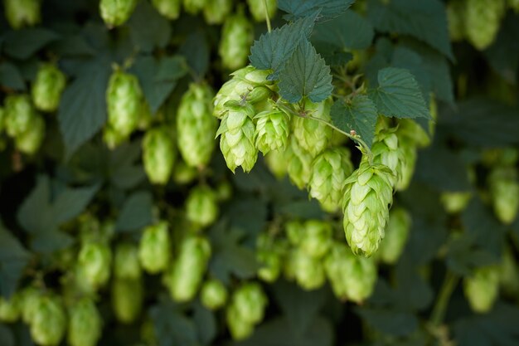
Question: Need the hanging hop cone near x=366, y=207's length. Answer in cm. Answer in JSON.
Answer: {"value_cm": 4.6}

Question: How wide do my fingers need to spread to hold the hanging hop cone near x=366, y=207 (cm)? Answer in JSON.
Answer: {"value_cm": 2.4}

Question: How far away from the viewer does the hanging hop cone near x=366, y=207 sit (cm)? Answer in JSON.
Answer: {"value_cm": 46.4}

Question: In this picture, how far from the camera is the serrated green leaf near x=84, y=105 (cm)? Answer in JSON.
Answer: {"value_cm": 68.5}

